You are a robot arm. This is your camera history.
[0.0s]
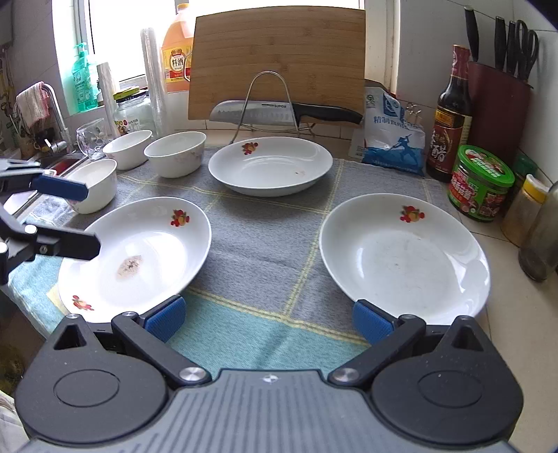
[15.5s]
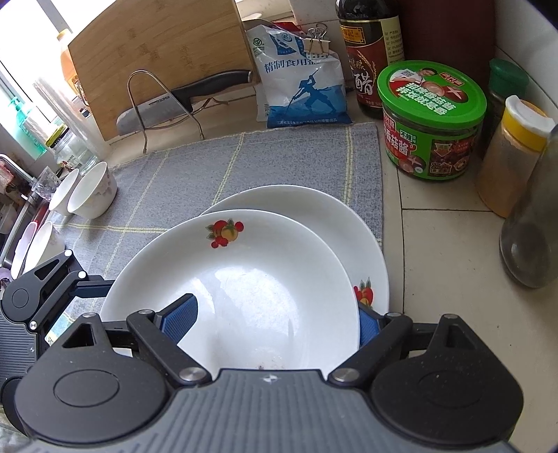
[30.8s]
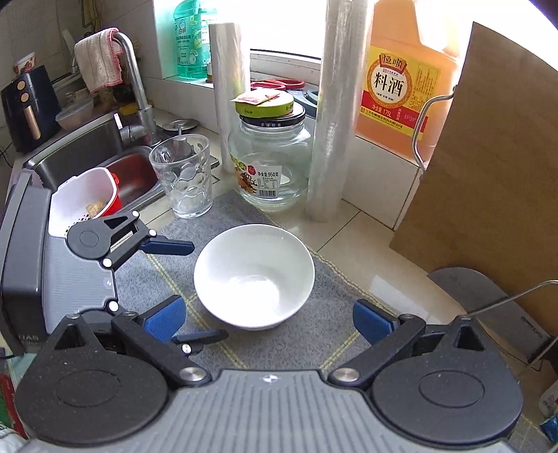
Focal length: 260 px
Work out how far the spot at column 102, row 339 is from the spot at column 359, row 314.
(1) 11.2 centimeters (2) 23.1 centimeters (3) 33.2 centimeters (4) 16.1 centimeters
1
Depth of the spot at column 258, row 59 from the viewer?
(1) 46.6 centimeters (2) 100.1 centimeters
1
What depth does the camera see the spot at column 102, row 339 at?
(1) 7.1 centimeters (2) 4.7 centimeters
1
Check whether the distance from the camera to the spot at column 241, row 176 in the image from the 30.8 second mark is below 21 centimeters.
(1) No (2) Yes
1
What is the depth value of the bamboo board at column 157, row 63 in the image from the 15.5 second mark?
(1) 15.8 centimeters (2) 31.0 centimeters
2
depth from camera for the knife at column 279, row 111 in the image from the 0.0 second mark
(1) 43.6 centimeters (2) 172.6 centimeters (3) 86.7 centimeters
1
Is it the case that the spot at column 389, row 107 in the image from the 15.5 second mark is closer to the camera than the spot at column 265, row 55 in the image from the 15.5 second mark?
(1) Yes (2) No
1
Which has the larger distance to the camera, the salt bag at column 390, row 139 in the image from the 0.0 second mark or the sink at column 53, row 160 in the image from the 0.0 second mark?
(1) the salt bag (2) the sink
2
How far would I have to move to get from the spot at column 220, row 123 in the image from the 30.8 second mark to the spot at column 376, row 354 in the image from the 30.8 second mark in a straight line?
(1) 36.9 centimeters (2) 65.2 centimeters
1
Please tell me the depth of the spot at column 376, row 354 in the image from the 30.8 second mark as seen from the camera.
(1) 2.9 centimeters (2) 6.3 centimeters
2
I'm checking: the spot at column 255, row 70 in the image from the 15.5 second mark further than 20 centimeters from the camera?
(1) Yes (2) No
1
